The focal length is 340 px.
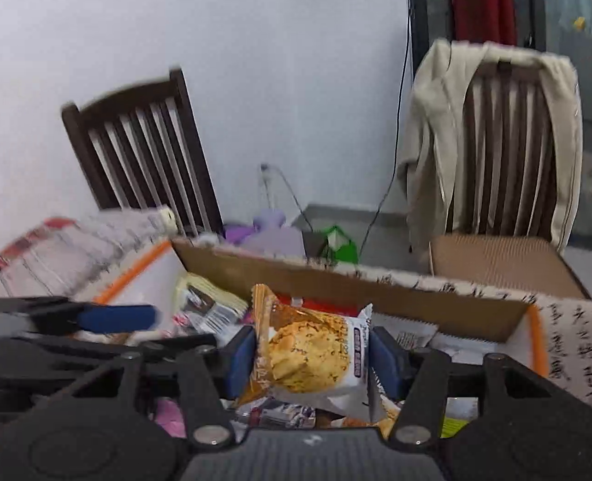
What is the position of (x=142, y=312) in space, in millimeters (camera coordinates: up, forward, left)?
(-50, 222, 109)

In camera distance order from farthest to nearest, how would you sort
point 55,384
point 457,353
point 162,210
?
point 162,210 > point 457,353 > point 55,384

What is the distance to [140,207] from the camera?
85.5 cm

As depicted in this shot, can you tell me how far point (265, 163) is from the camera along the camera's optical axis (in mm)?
1455

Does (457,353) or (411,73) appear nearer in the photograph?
(457,353)

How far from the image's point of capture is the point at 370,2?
3.915 feet

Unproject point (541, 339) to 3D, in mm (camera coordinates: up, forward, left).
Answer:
(-60, 164, -150)

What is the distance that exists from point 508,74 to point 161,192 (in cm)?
100.9

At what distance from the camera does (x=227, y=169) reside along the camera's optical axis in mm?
1236

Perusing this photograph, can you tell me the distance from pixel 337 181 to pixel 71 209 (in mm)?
1247

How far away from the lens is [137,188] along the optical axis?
842 mm

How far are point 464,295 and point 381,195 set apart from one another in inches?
57.72

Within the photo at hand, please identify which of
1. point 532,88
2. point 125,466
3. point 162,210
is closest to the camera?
point 125,466

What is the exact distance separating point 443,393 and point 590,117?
6.746 ft

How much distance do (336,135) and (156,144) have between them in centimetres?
91.7

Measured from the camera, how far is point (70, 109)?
0.623 m

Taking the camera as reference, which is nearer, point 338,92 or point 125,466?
point 125,466

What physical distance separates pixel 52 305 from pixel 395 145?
151.2cm

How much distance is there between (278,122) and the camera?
1.498m

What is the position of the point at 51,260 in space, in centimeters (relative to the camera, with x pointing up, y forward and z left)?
(-2.7, 43.9, 38.6)

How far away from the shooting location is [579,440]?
0.127ft

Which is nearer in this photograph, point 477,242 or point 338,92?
point 477,242

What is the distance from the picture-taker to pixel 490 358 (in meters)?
0.080
